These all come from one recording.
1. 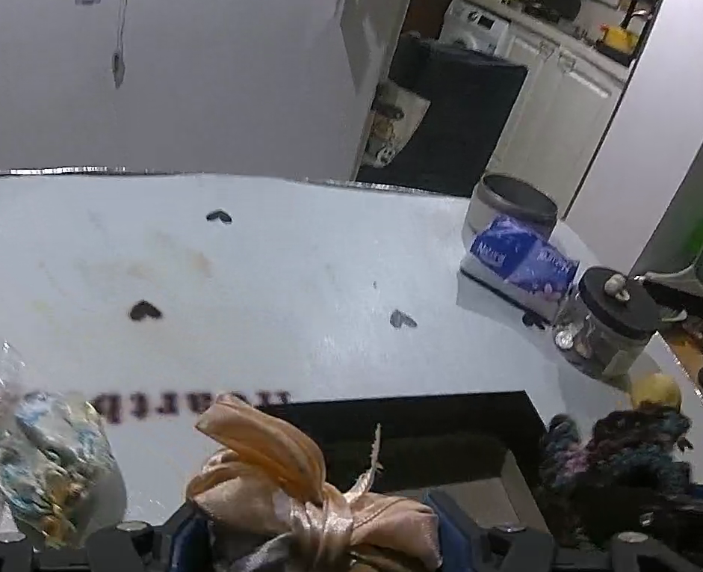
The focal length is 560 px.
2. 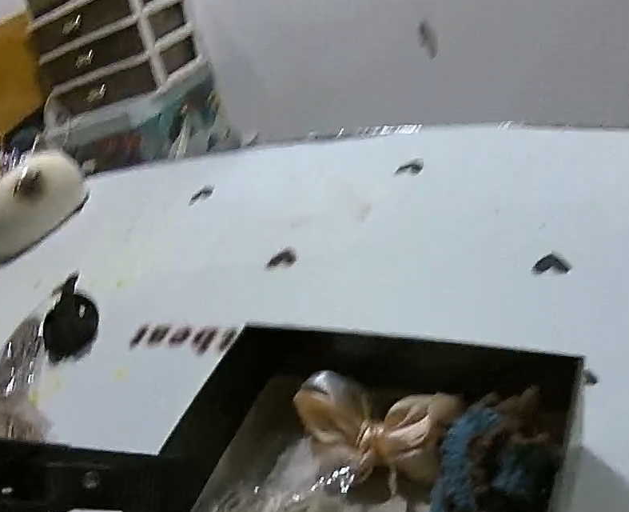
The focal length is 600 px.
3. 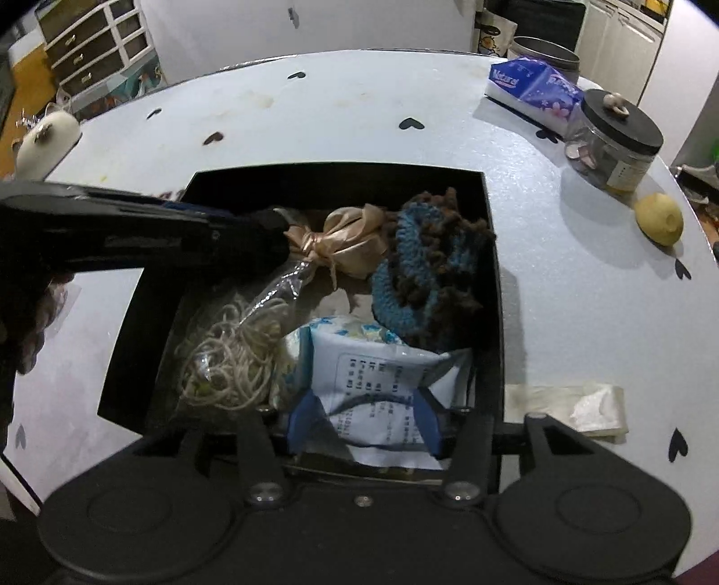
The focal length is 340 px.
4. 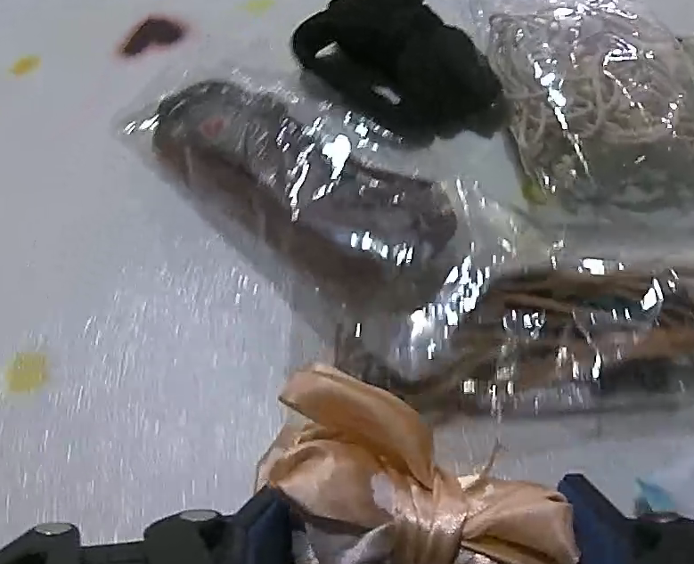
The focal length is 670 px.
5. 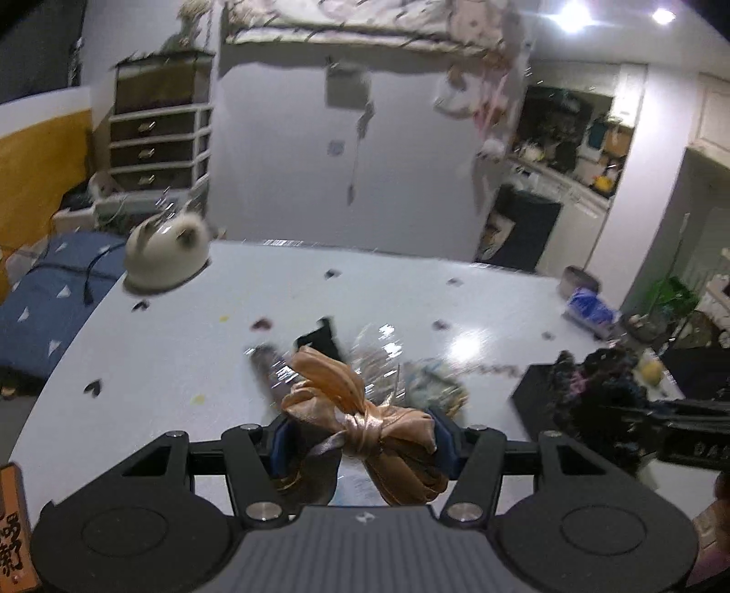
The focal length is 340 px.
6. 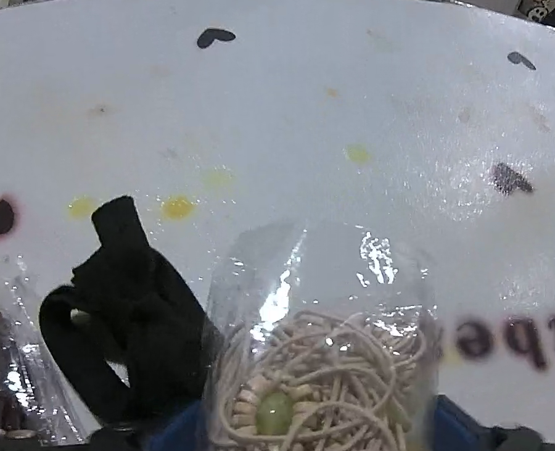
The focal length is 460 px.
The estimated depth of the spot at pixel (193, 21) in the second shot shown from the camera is 137 centimetres.
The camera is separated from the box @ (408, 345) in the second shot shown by 30 centimetres.
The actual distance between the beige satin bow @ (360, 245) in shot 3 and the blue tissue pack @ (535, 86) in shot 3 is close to 30 centimetres.
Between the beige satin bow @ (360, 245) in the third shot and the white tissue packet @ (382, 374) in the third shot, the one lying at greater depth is the beige satin bow.
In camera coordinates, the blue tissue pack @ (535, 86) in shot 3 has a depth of 28 centimetres.
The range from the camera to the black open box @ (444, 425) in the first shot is 37 centimetres.
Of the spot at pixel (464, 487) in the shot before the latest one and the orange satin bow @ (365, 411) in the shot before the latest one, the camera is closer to the spot at pixel (464, 487) in the shot before the latest one.
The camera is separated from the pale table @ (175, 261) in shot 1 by 51 centimetres.
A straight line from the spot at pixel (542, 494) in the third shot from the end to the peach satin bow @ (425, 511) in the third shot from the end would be 2 centimetres long.
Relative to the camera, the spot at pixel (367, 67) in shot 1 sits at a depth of 122 centimetres.
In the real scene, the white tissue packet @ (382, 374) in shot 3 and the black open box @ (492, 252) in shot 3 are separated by 8 centimetres, point to point.
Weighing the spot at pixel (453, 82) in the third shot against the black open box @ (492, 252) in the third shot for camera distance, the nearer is the black open box @ (492, 252) in the third shot.
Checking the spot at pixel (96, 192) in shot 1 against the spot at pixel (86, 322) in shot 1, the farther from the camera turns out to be the spot at pixel (96, 192) in shot 1.
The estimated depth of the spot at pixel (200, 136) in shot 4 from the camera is 22 centimetres.
